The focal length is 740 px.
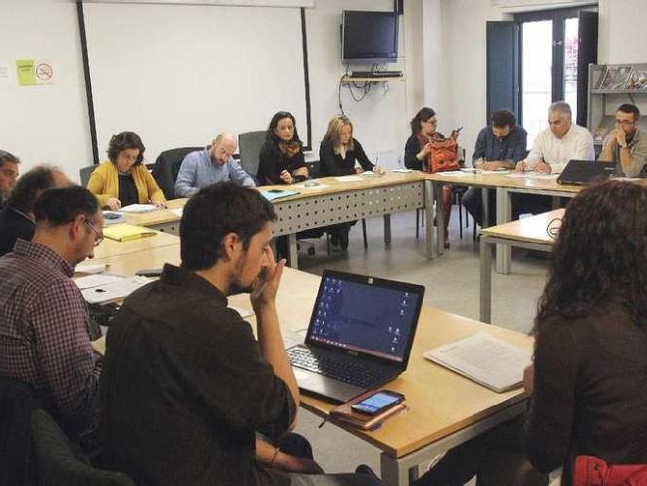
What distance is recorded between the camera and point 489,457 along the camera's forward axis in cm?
176

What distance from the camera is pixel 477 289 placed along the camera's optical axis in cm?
483

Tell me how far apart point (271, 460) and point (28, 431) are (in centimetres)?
55

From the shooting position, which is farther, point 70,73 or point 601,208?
point 70,73

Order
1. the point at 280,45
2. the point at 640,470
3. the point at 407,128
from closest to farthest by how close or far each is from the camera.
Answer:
the point at 640,470, the point at 280,45, the point at 407,128

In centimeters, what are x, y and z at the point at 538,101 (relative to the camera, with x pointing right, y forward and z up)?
(234, 805, 153)

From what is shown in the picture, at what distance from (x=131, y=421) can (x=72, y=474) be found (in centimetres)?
16

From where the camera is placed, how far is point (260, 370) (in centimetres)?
138

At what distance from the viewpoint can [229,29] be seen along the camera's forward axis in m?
6.46

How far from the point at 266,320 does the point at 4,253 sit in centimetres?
116

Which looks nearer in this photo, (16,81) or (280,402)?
(280,402)

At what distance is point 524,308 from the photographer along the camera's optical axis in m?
4.39

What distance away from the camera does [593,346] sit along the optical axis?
141 cm

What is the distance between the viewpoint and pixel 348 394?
5.76ft

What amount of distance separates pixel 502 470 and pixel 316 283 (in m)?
1.18

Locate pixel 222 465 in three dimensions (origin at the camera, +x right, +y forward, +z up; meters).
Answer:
(-0.19, 1.36, -0.41)

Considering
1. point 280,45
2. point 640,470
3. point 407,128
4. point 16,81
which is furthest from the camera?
point 407,128

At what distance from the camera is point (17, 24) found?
5349 mm

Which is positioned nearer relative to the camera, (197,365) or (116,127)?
(197,365)

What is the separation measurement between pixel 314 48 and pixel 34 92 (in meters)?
2.73

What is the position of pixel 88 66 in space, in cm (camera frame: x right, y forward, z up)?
(-182, 572, 137)

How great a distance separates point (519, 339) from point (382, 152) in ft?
19.8

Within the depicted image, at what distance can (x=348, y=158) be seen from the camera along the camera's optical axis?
19.7 feet
